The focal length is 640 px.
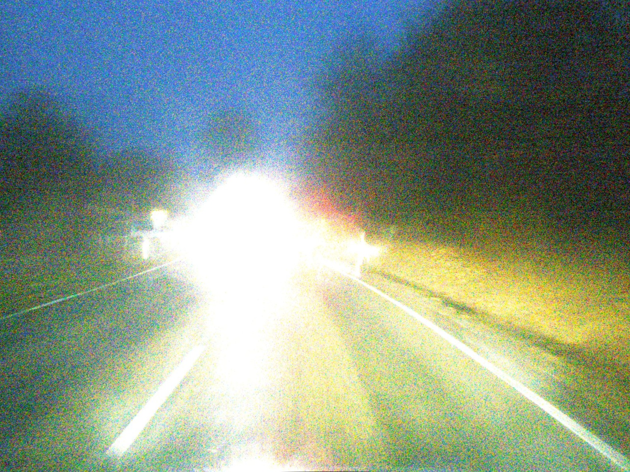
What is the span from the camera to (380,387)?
639cm

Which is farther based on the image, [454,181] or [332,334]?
[454,181]

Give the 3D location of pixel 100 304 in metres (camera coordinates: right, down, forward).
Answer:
(-4.39, 1.34, 13.18)

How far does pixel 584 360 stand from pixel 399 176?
30.2 m

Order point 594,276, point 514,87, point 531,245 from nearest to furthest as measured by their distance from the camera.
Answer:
point 594,276 → point 531,245 → point 514,87

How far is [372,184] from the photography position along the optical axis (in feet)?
148

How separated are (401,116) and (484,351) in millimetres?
25488

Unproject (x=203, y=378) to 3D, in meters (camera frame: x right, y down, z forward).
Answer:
(-1.20, 1.46, 6.88)

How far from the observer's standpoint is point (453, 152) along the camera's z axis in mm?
28624

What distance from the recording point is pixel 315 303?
13.6m

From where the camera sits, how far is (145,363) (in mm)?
7210

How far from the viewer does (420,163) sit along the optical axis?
35.2 metres

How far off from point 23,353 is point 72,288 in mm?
8158

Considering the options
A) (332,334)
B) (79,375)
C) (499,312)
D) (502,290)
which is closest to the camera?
(79,375)

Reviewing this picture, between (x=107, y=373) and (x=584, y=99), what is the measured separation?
15.9 m

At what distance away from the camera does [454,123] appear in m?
25.5

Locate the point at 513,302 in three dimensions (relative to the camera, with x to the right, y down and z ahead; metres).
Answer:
(3.83, 1.22, 12.16)

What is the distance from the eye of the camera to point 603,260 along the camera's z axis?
11.4 meters

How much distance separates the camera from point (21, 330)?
9.76 metres

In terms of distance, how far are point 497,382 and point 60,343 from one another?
5.59 m

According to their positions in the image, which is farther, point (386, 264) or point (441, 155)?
point (441, 155)

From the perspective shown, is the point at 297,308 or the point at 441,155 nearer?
the point at 297,308

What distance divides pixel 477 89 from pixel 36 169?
2057 cm
